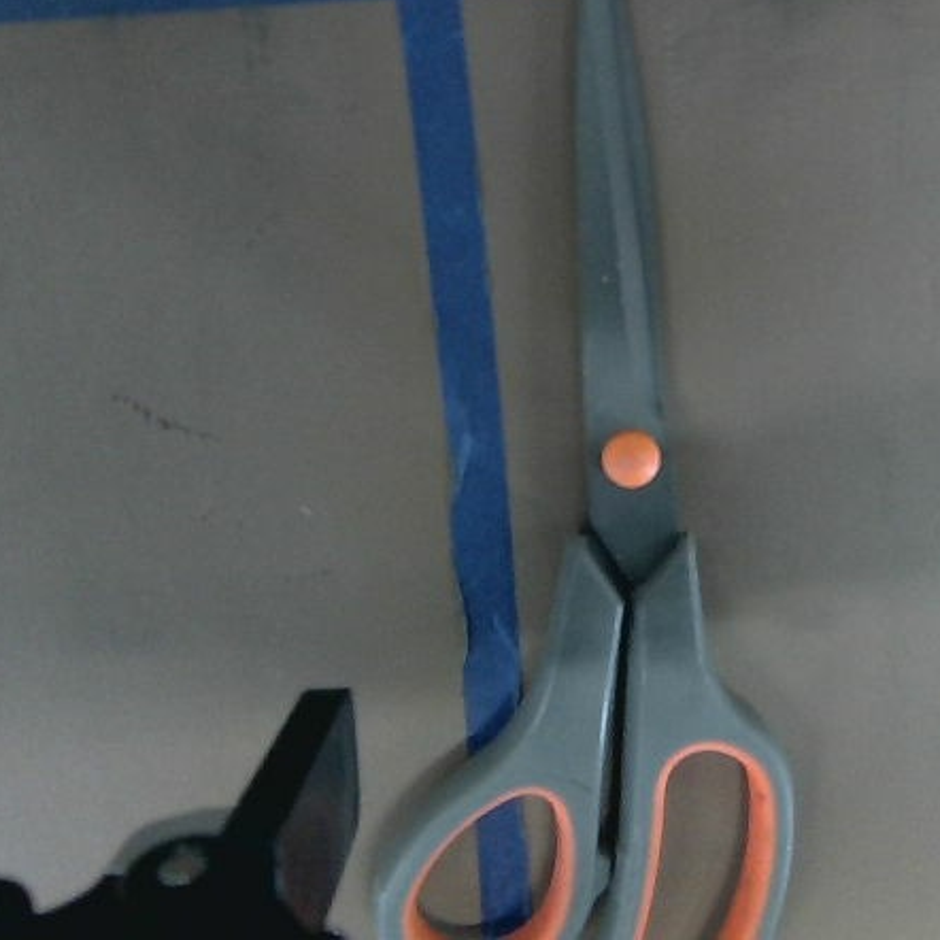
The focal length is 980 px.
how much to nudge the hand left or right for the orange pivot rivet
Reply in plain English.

For the fingers to line up with the orange pivot rivet, the hand should shift 0.002 m to the left.

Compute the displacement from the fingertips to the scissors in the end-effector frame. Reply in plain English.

Seen from the gripper's frame, the fingertips reach the scissors by moving 0.003 m to the left, 0.016 m up and 0.021 m forward.

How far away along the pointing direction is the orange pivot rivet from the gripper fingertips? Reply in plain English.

The approach-axis offset between the TCP and the orange pivot rivet is 0.015 m.

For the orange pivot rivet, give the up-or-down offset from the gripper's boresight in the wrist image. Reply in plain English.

The up/down offset of the orange pivot rivet from the tool axis, in the tool frame, is 0.051 m up.

